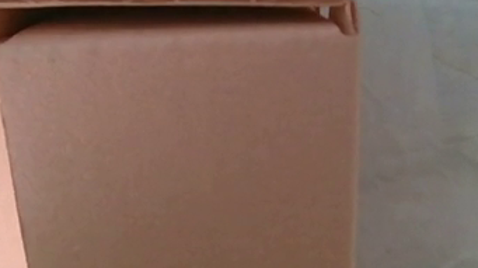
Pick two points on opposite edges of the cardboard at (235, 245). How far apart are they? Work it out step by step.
Actual size ≈ 4.0 cm
Opposite edges: (25, 245), (352, 245)
Apparent size = 352 - 25 = 327 px
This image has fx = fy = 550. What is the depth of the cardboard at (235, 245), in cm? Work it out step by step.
Depth = focal length × actual size / apparent size = 550 × 4.0 / 327 = 6.7 cm
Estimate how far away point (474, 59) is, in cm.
13.8
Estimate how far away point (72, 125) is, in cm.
6.3
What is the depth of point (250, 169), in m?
0.065
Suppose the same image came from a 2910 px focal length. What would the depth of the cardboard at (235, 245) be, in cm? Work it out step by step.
Depth = focal length × actual size / apparent size = 2910 × 4.0 / 327 = 35.6 cm
